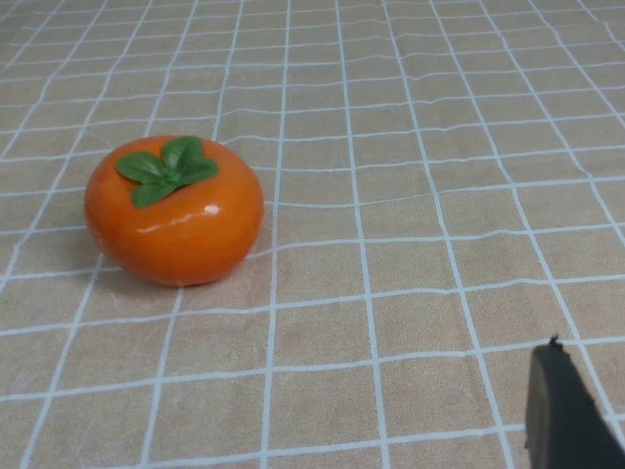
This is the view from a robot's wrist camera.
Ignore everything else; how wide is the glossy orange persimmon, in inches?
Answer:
3.3
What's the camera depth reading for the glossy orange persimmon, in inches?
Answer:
10.9
